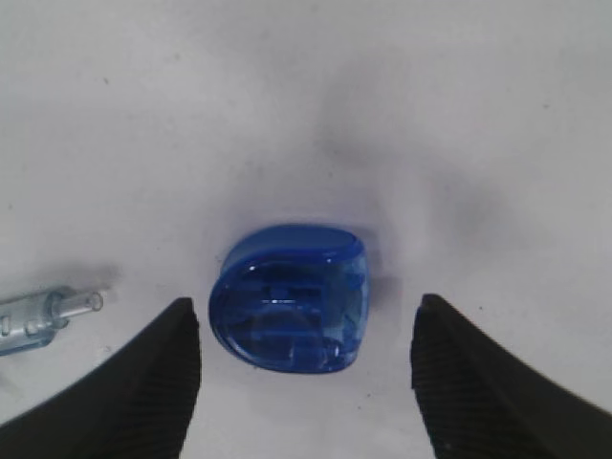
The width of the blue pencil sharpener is 1.6 in.
